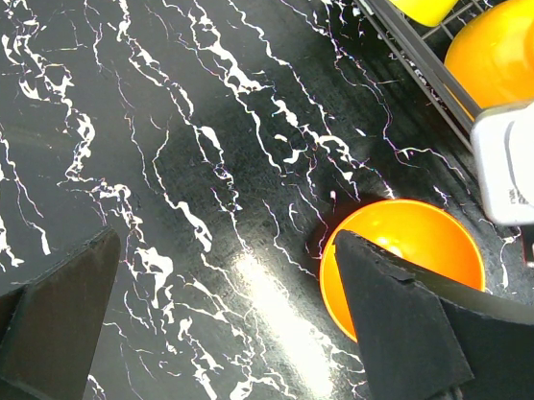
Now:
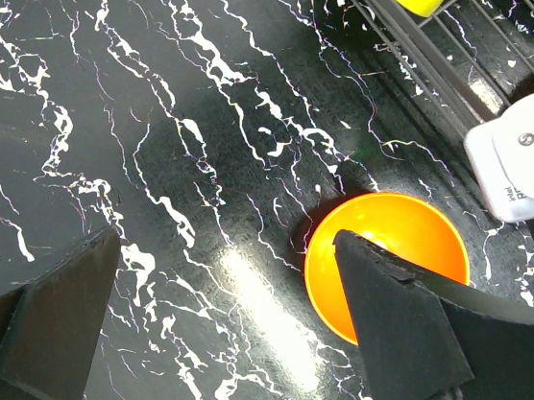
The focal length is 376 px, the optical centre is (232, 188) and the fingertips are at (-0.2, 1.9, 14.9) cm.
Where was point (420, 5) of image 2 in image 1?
[426, 15]
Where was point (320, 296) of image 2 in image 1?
[335, 301]
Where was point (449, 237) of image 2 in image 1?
[464, 244]
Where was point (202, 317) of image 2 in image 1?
[218, 319]
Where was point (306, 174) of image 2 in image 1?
[322, 180]
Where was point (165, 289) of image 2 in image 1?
[182, 291]
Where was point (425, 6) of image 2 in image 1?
[432, 16]
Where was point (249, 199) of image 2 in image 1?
[265, 204]
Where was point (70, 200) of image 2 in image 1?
[92, 204]
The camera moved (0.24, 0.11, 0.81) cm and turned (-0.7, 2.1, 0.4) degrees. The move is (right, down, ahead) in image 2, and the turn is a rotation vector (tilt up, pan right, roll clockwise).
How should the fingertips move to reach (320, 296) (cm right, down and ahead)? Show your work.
Same point in image 1: (335, 301)
Lens distortion: small
Corrected for the turn = (335, 301) rotated by (0.7, -2.1, -0.4) degrees = (321, 294)
Disparity in y = 294 - 296 = -2 px, too small to triangulate
Depth by eye ≈ 27.7 cm
Right of the camera = (x - centre x) * depth / focal length = (320 - 232) * 27.7 / 376 = 6.5 cm
Down from the camera = (y - centre y) * depth / focal length = (296 - 188) * 27.7 / 376 = 8.0 cm
From the fingertips = (right, down, depth) - fingertips = (6.5, 8.0, 27.7) - (-0.2, 1.9, 14.9) = (6.7, 6.1, 12.8) cm
Between the fingers? no
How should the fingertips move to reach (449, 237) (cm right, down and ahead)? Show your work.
Same point in image 1: (464, 244)
Lens distortion: small
Corrected for the turn = (464, 244) rotated by (0.7, -2.1, -0.4) degrees = (445, 237)
Disparity in x = 445 - 449 = -4 px, too small to triangulate
Depth by eye ≈ 26.5 cm
Right of the camera = (x - centre x) * depth / focal length = (449 - 232) * 26.5 / 376 = 15.3 cm
Down from the camera = (y - centre y) * depth / focal length = (237 - 188) * 26.5 / 376 = 3.5 cm
From the fingertips = (right, down, depth) - fingertips = (15.3, 3.5, 26.5) - (-0.2, 1.9, 14.9) = (15.5, 1.6, 11.6) cm
Between the fingers? no
